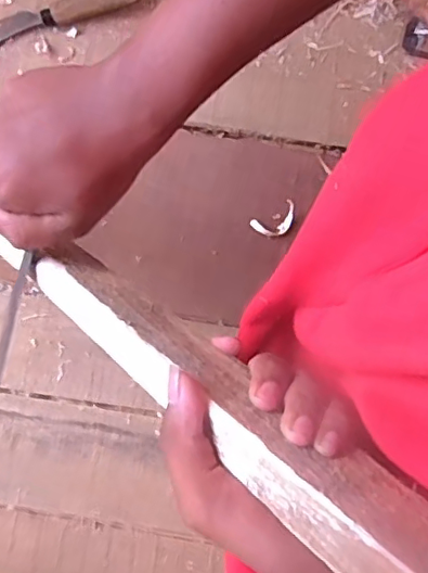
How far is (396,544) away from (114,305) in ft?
0.605

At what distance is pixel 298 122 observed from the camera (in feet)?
1.886

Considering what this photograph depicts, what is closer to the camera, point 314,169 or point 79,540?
point 79,540

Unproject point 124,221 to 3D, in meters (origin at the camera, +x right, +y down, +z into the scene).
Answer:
(-0.083, -0.060, 0.549)

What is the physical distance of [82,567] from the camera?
500 mm

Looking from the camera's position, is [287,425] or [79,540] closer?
[287,425]

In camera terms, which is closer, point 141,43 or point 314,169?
point 141,43

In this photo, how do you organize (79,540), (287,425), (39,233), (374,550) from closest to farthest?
1. (374,550)
2. (287,425)
3. (39,233)
4. (79,540)

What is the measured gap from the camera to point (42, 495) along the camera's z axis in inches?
19.84

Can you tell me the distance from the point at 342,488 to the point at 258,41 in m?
0.228

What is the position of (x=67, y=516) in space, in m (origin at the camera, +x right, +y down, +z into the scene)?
(-0.122, 0.189, 0.502)

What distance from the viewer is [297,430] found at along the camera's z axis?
282mm

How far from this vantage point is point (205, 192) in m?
0.565

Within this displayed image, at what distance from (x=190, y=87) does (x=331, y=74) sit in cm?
29.9

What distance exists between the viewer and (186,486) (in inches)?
10.75

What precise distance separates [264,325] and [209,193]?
0.225 metres

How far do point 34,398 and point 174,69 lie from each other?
318mm

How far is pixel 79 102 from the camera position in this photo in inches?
13.00

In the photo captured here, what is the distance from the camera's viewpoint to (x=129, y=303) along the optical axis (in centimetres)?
35.5

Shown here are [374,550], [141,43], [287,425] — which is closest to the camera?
[374,550]

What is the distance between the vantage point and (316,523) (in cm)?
26.0

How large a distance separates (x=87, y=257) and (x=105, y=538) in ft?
0.821

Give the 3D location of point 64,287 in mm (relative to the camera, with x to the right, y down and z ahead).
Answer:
(-91, 0, 361)
